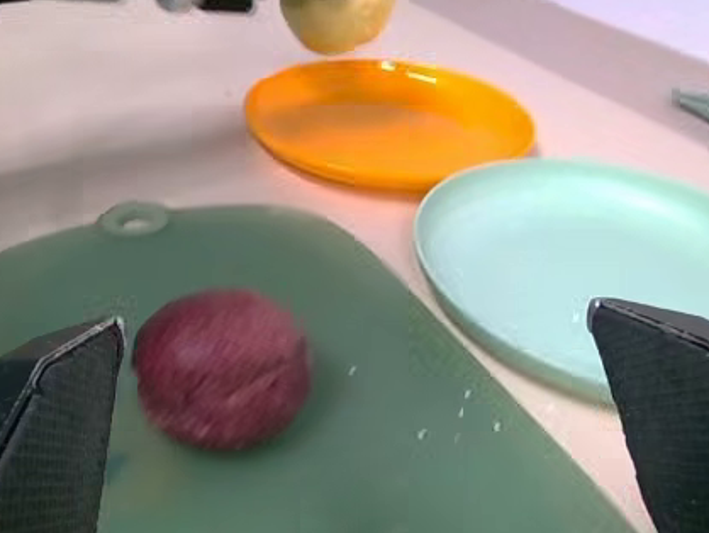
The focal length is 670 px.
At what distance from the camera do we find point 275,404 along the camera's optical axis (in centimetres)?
22.1

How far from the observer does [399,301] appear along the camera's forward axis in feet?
1.036

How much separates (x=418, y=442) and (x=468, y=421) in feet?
0.077

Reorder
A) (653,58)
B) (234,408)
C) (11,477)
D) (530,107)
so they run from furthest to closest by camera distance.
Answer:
(653,58)
(530,107)
(234,408)
(11,477)

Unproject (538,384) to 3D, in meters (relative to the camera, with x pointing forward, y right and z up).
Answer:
(0.282, 0.075, -0.049)

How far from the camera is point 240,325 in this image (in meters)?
0.214

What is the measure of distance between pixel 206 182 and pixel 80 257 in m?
0.100

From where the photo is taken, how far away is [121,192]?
37.7 cm

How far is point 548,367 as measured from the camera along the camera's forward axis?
27.8 centimetres

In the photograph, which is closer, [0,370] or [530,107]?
[0,370]

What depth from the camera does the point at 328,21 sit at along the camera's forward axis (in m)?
0.380

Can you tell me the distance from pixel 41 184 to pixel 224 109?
15.4cm

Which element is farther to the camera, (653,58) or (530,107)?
(653,58)

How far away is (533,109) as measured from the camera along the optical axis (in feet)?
1.767

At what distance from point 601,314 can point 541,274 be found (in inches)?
9.89

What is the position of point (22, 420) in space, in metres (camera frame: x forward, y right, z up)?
(0.063, -0.033, -0.015)

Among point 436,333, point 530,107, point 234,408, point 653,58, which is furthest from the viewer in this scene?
point 653,58

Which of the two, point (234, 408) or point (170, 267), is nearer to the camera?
point (234, 408)

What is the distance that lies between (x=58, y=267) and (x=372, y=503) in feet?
0.621

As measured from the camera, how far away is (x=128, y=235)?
1.112ft

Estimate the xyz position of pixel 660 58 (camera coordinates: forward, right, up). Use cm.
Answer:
(68.1, 29.4, 20.0)

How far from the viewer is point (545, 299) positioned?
326 mm

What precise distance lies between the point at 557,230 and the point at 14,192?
1.000ft
